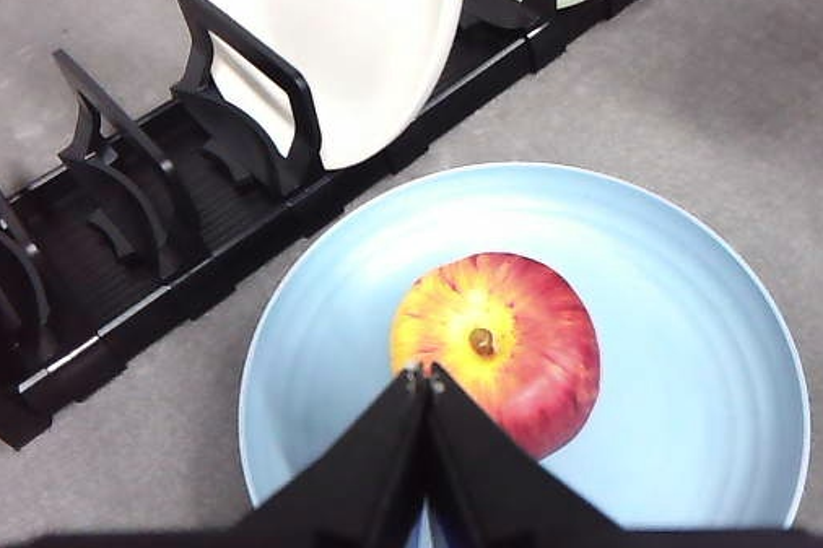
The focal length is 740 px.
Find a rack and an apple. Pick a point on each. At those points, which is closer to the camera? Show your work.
Rack: at (23, 309), depth ≈ 31.6 cm
Apple: at (496, 317), depth ≈ 23.8 cm
Compare the depths: 23.8 < 31.6
Answer: apple
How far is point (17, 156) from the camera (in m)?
0.411
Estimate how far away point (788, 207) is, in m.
0.331
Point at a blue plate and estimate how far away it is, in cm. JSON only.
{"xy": [695, 436], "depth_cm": 27.0}
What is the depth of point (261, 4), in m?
0.381
